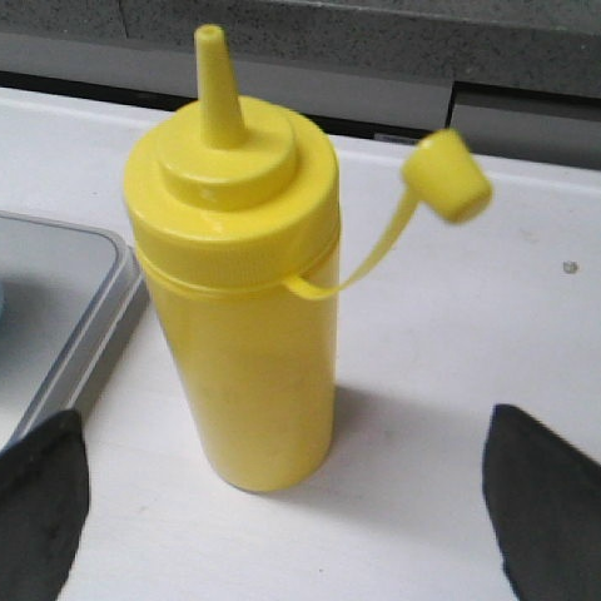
Prompt: How far sideways, vertically and forward or back is the bottle @ [232, 182] from the tool tip?
Response: 17 mm to the left, then 41 mm up, then 55 mm forward

Prompt: What is the Euclidean distance from the gripper fingertips to the scale @ [70, 278]?
Response: ~231 mm

